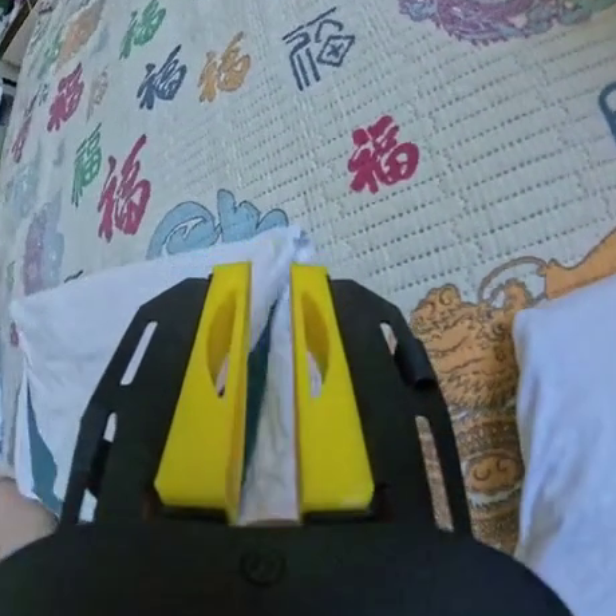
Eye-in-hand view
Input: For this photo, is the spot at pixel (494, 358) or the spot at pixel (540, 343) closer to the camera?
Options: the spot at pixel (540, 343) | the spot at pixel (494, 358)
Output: the spot at pixel (540, 343)
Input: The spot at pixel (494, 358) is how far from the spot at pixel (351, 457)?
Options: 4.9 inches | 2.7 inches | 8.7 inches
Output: 4.9 inches
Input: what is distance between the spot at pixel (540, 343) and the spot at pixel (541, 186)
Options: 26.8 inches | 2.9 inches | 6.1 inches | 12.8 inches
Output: 2.9 inches
